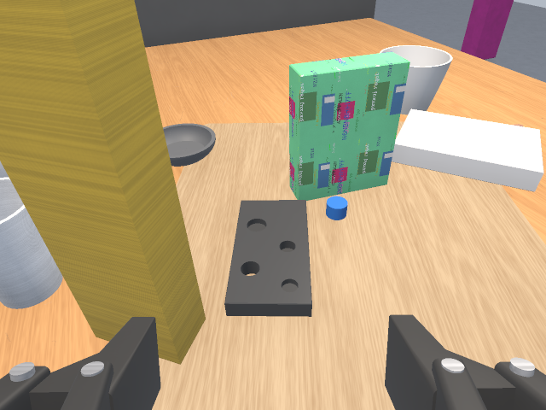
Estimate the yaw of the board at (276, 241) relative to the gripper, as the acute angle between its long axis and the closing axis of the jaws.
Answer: 88 degrees
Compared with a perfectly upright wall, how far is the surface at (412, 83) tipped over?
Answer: 12 degrees
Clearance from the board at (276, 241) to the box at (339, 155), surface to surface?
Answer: 1.4 cm
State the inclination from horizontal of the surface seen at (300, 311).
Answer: 90 degrees
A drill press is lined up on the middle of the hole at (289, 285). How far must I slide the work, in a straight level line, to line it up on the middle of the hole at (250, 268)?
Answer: 3.5 cm
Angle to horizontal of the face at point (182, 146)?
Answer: 0 degrees
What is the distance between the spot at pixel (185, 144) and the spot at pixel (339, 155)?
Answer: 20.6 cm
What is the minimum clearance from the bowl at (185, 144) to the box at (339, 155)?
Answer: 10.3 cm
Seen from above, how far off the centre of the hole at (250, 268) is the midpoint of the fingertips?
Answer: 14.4 cm
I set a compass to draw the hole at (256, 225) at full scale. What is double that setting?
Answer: 1.8 cm
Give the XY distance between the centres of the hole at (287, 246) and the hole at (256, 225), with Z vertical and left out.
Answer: 3.8 cm
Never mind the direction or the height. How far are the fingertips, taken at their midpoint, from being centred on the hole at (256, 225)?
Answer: 19.5 cm
